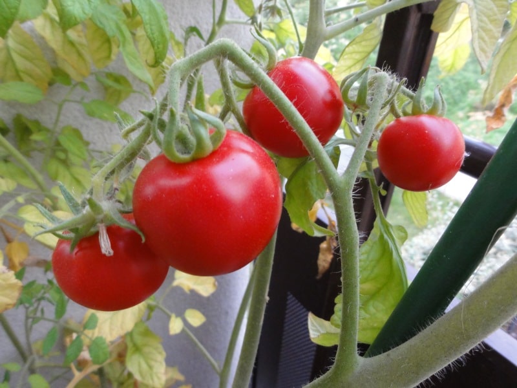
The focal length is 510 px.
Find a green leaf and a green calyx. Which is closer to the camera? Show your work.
Green leaf: pixel (380, 278), depth: about 18.8 cm
Green calyx: pixel (191, 135), depth: about 13.0 cm
Comparison: 13.0 < 18.8
Answer: green calyx
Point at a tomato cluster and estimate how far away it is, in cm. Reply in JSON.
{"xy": [205, 202], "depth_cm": 12.4}
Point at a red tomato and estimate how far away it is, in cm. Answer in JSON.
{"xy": [209, 207], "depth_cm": 12.4}
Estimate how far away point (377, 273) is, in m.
0.19
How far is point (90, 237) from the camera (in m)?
0.14
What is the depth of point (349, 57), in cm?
25.4
